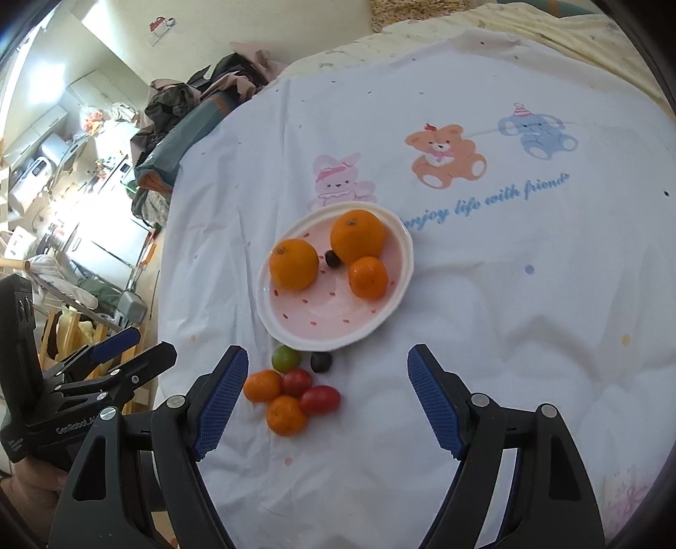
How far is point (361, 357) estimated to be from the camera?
0.809ft

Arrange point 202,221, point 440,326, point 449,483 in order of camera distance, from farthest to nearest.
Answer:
point 202,221 > point 440,326 > point 449,483

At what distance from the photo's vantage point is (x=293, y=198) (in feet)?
1.338

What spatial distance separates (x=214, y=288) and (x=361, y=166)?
0.294 m

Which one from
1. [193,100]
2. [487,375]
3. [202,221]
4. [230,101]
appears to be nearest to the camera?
[487,375]

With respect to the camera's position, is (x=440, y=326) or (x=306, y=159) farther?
(x=306, y=159)

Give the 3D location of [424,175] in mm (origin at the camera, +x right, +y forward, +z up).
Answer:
(127, 307, 139)

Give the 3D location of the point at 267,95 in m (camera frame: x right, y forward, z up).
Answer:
(-0.182, 0.625, 0.561)

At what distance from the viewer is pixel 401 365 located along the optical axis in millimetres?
222

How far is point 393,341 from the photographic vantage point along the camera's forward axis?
237 mm

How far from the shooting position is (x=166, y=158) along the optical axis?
1.502 ft

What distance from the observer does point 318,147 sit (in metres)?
0.442

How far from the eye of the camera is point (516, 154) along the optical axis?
24.5 centimetres

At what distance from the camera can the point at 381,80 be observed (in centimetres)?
47.9

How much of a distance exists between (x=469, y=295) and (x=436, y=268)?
1.79 inches

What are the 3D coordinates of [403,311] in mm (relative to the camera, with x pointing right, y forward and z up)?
(74, 248, -30)

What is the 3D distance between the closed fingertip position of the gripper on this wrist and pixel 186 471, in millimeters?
92

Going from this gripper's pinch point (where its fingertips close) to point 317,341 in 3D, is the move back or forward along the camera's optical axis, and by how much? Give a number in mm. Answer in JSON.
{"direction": "forward", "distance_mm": 132}

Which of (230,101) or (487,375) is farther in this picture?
(230,101)

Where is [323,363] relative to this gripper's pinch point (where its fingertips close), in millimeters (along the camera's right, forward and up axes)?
(-6, 124, -47)

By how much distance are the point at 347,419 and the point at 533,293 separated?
0.212m

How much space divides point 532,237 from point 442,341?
0.479 ft

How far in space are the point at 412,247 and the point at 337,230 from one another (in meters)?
0.084

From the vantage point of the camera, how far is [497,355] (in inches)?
7.25

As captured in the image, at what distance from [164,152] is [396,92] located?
1.723 feet

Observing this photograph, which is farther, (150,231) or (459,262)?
(150,231)

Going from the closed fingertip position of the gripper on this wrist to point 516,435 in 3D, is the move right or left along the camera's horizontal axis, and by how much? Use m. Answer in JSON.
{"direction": "right", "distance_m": 0.061}
